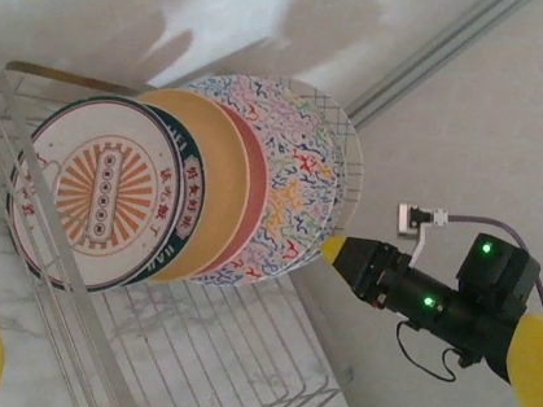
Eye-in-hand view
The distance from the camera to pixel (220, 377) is fifty-nine centimetres.
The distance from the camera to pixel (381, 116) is eighty-four centimetres.
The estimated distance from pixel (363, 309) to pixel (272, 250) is thirty-one centimetres.
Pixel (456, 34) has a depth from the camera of seventy-six centimetres.
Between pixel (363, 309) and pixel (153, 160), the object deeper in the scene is pixel (363, 309).
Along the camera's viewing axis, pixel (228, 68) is sixty-four centimetres out.
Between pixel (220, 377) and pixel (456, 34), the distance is fifty-nine centimetres.
